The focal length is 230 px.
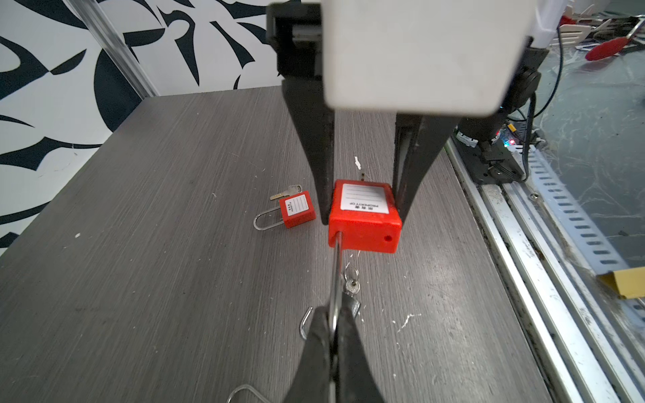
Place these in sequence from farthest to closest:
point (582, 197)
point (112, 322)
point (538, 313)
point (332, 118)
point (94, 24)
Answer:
point (94, 24) → point (582, 197) → point (112, 322) → point (538, 313) → point (332, 118)

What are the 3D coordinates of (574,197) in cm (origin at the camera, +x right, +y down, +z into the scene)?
(33.6, 0.7, 31.0)

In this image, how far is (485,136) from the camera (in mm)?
362

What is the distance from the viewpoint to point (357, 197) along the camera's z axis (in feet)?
0.444

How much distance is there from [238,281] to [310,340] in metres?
0.248

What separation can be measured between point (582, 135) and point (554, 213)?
0.182 meters

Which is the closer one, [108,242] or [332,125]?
[332,125]

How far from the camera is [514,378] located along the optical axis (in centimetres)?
21.1

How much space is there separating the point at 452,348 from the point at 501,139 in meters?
0.320

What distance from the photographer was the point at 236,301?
0.273 meters

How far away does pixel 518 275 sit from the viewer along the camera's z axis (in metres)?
0.262

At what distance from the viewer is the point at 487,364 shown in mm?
218

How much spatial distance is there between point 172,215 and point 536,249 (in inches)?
20.38

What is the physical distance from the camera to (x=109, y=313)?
278 mm

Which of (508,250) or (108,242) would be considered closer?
(508,250)

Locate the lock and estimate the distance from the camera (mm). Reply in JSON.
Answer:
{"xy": [363, 233], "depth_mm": 121}

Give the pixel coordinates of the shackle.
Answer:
(336, 272)

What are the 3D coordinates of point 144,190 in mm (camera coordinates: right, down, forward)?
(-334, -3, 403)

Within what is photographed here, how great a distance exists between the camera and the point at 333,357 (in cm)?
7.3
